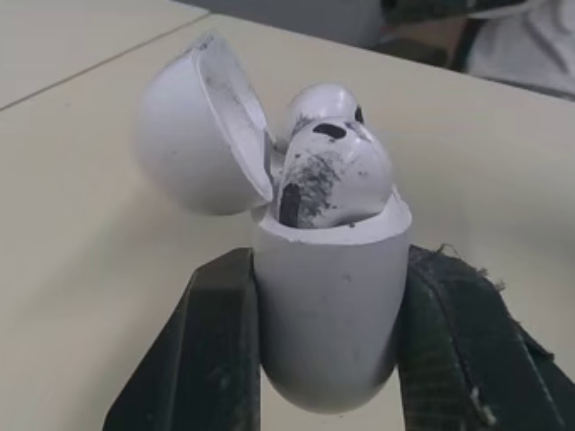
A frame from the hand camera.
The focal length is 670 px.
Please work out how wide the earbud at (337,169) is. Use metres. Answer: roughly 0.013 metres
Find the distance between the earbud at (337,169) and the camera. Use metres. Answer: roughly 0.079 metres
